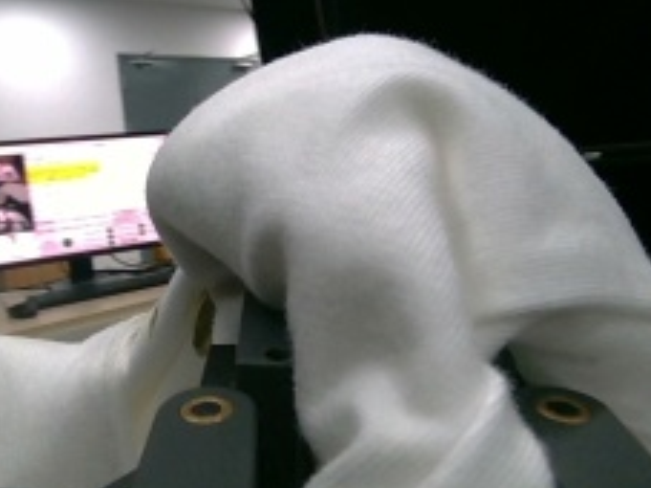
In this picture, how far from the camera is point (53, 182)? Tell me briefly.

I'd estimate 6.0 ft.

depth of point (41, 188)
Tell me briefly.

5.9 ft, roughly.

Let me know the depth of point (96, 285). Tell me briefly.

5.9 ft.

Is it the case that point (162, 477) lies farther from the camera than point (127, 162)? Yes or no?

no

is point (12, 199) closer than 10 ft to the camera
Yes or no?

yes

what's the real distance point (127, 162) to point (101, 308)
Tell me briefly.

Approximately 1.8 ft.

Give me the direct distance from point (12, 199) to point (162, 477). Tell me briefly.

That's roughly 6.3 ft.

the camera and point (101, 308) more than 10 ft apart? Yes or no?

no

